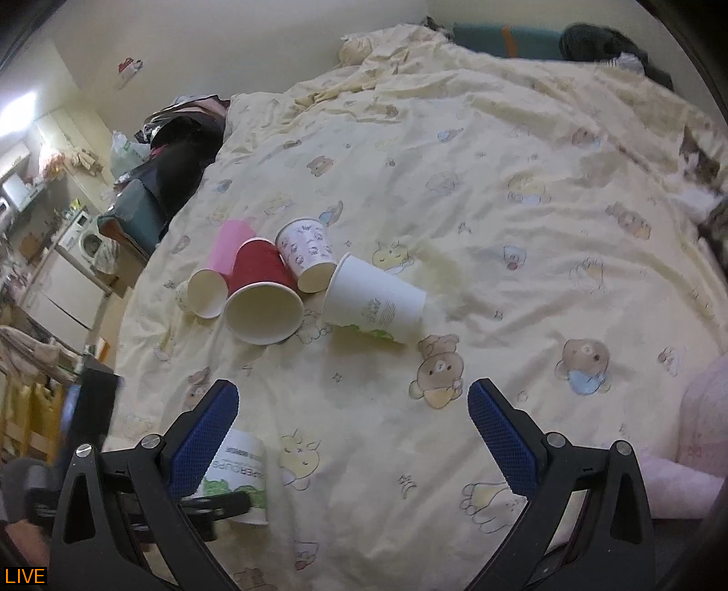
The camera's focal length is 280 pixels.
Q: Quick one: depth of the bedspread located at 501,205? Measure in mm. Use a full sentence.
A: The depth of the bedspread located at 501,205 is 297 mm.
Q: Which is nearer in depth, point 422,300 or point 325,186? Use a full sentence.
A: When point 422,300 and point 325,186 are compared by distance to the camera, the closer is point 422,300.
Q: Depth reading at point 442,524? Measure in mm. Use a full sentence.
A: Measured from the camera, point 442,524 is 147 mm away.
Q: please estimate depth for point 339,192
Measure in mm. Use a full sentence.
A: Seen from the camera, point 339,192 lies at a depth of 429 mm.
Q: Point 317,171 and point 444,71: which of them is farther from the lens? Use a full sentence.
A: When point 317,171 and point 444,71 are compared by camera distance, the farther is point 444,71.
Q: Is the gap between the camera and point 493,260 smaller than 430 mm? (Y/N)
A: Y
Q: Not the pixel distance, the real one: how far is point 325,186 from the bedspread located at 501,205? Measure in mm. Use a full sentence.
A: The estimated distance from the bedspread located at 501,205 to point 325,186 is 290 mm.
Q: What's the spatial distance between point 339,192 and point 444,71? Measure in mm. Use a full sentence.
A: The distance of point 339,192 from point 444,71 is about 612 mm.
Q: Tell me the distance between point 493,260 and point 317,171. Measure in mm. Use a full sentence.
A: The real-world distance between point 493,260 and point 317,171 is approximately 377 mm.
